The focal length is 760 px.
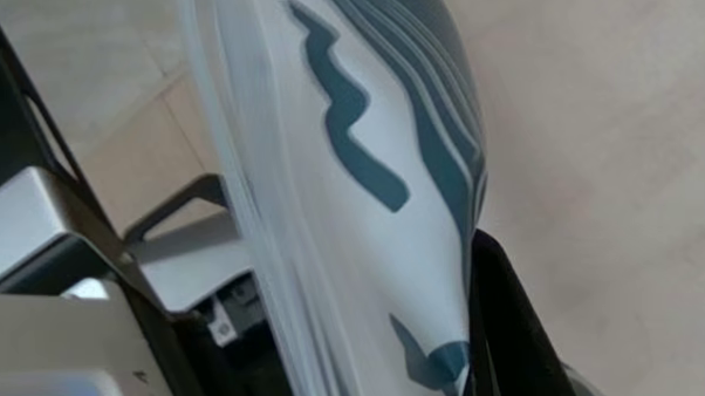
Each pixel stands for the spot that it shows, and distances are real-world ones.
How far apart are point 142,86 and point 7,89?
0.74 metres

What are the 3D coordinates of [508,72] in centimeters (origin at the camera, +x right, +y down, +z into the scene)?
(5.0, -4.0, 24.5)

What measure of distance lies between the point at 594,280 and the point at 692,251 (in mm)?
29

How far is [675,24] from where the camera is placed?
23.0 cm

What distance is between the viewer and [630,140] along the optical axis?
22.9 cm

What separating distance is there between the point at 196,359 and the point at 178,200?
1.345 feet

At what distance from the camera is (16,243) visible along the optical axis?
19.31 inches

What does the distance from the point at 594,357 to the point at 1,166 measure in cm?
42.7

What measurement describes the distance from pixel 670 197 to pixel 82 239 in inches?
14.82

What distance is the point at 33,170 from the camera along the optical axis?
49.9 centimetres

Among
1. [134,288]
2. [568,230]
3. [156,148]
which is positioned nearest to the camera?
[568,230]

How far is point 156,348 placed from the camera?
18.86 inches

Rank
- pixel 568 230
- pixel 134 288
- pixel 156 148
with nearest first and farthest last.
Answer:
pixel 568 230 → pixel 134 288 → pixel 156 148

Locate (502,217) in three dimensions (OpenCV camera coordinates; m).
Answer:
(0.048, 0.006, 0.239)

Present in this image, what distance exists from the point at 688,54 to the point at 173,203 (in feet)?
2.53

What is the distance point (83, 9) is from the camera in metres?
1.32

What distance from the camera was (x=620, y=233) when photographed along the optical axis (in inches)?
8.89

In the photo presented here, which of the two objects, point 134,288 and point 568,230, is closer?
point 568,230

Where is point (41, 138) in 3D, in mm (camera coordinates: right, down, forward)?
(-207, -39, 513)

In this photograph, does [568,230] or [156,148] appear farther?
[156,148]

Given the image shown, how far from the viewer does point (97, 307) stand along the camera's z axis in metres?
0.45

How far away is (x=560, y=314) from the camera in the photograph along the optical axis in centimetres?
22.8
